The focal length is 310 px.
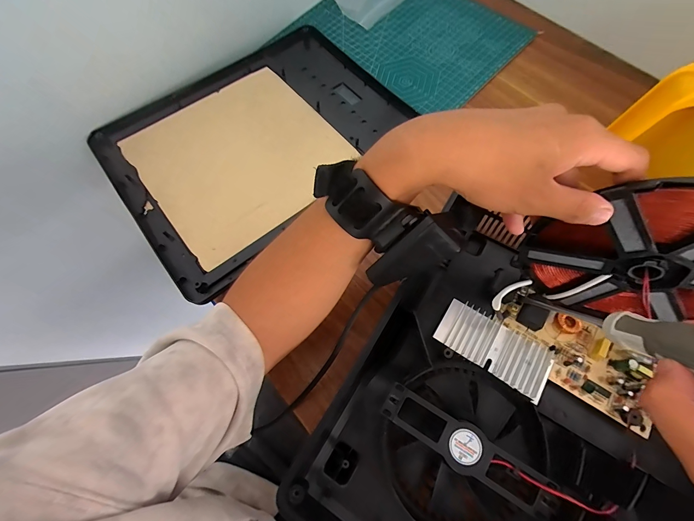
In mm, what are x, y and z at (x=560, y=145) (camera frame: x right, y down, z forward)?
(116, -62, 169)

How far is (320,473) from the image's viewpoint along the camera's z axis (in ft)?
0.877

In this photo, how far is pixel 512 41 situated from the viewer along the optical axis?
0.437 meters

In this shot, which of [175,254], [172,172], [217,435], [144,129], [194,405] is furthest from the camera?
[144,129]

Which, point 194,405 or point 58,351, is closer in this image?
point 194,405

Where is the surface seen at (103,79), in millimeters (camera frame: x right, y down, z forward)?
(-264, -197, 335)

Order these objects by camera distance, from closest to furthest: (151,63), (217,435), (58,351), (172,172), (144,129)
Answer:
(217,435) < (172,172) < (144,129) < (151,63) < (58,351)

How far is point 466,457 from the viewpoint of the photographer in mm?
246

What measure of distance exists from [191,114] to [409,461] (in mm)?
472

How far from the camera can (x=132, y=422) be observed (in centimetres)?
18.2

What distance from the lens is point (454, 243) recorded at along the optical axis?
19.3 cm

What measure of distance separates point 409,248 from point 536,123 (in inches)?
3.90

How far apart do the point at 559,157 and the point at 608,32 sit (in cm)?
43.3

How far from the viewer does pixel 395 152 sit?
0.568ft

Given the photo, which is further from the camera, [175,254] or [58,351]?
[58,351]

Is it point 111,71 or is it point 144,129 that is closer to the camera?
point 111,71

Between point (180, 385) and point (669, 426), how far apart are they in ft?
0.887

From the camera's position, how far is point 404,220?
0.675 feet

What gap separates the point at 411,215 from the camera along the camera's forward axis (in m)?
0.206

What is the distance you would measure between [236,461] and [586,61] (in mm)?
735

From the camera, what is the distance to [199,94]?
437mm

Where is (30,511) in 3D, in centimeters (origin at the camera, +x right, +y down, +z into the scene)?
(-14.7, 11.7, 14.4)

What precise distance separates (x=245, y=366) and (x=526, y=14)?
0.604m
